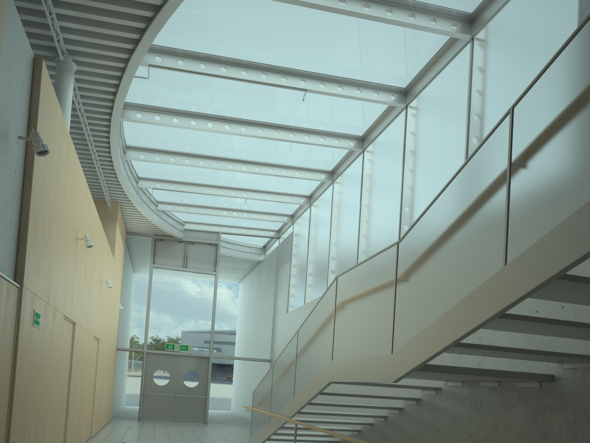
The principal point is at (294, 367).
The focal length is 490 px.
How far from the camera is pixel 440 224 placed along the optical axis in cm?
368

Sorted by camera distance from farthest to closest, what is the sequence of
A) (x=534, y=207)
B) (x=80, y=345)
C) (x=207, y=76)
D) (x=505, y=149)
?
(x=80, y=345), (x=207, y=76), (x=505, y=149), (x=534, y=207)

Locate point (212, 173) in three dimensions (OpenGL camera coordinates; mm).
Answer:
(-1904, 4483, -11274)

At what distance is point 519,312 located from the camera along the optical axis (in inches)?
197

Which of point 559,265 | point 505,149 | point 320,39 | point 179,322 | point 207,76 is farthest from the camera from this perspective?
point 179,322

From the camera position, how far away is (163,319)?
591 inches

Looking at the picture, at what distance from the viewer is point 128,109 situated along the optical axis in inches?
328

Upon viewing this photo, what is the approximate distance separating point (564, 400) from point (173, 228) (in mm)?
12703

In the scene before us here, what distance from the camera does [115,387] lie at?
14594 mm

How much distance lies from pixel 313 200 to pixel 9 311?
963 cm

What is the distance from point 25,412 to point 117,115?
5.19 m

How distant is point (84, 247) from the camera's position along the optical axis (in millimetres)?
7436

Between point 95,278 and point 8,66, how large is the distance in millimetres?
5316

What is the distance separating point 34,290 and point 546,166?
4.38m

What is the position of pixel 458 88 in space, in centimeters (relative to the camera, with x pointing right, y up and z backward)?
(216, 368, -644)

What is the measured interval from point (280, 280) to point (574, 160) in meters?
13.1

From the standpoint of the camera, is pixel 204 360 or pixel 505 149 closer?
pixel 505 149

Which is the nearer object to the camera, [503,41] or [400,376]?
[400,376]

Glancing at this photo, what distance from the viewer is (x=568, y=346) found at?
14.3ft

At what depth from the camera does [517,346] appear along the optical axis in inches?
197

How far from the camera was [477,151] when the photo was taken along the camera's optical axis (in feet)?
10.8

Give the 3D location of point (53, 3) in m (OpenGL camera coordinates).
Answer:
(-2.62, 3.95, -5.31)

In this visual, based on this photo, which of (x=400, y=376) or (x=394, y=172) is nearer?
(x=400, y=376)
